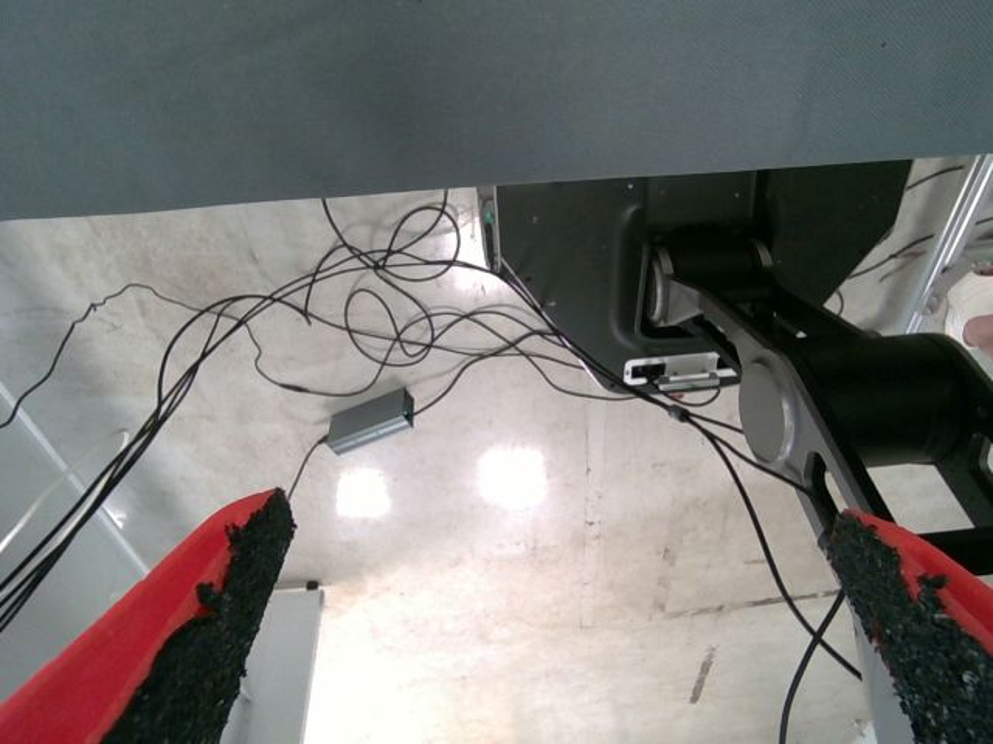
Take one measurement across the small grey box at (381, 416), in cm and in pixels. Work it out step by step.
True size ≈ 22.0 cm
Endpoints: (327, 437), (413, 405)
Size in the image = √((413 - 327)² + (437 - 405)²) = 92 px
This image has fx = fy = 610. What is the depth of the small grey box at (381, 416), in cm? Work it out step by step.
Distance from the camera = focal length · true size / size in the image = 610 · 22.0 / 92 = 145.9 cm
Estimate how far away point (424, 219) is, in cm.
116.2
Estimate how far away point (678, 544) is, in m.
1.998
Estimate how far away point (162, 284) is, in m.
1.215
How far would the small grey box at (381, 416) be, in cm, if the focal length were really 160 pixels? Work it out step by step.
Distance from the camera = focal length · true size / size in the image = 160 · 22.0 / 92 = 38.3 cm
